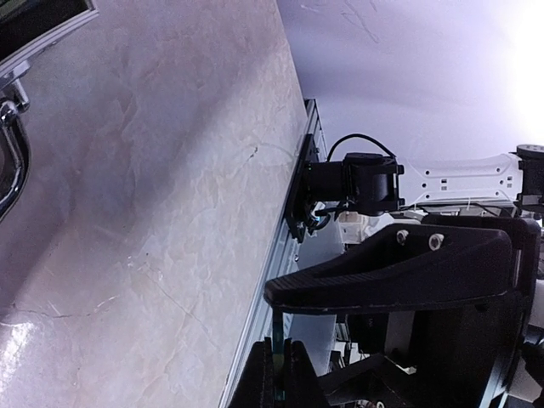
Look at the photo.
[request] Please determine how far apart the spot at [495, 50] and the spot at [337, 121] are. In mm, please. No need to be exact.
[reply] 377 mm
[request] Estimate the distance that separates the spot at [415, 74] and the spot at [445, 356]. In mm, please. No need to be exact.
[reply] 554 mm
[request] Say the depth of the spot at [445, 356]. In mm, please. No need to be exact.
[reply] 98 mm
[request] I want to know how far the spot at [495, 50] is from the camera. In mm, please. No need to be exact.
[reply] 408 mm
